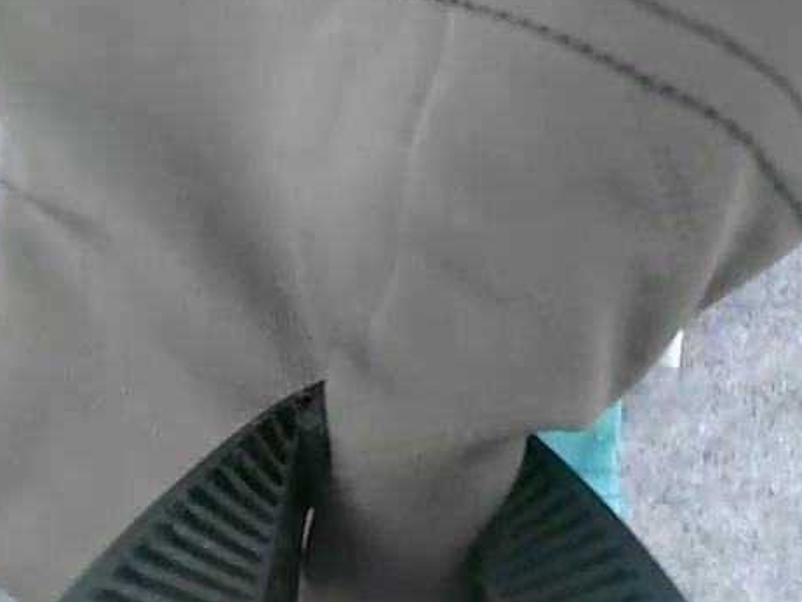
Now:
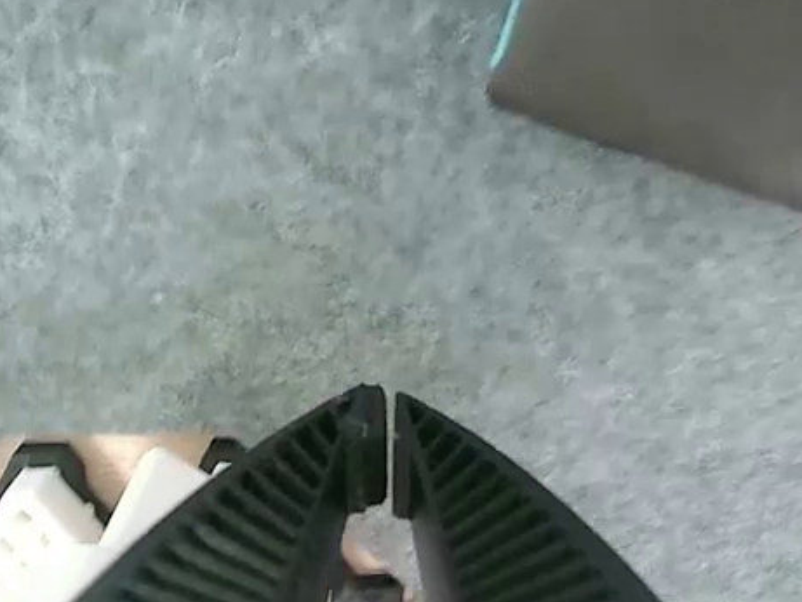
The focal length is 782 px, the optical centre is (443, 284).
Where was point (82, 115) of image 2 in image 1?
out of view
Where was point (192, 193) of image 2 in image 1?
out of view
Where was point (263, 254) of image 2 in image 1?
out of view
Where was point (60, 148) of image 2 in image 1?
out of view
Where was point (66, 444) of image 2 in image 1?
out of view
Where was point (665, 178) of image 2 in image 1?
hidden
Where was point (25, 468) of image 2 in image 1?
out of view
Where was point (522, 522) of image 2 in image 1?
on the gripper
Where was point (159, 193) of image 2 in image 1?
out of view
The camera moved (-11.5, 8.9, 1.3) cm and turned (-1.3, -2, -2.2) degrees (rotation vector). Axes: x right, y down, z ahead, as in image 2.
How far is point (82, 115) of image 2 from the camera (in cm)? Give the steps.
Same point in image 1: out of view, so can't triangulate
Depth ≈ 20.2 cm
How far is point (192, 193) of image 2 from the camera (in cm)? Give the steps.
Same point in image 1: out of view, so can't triangulate
Depth ≈ 21.1 cm
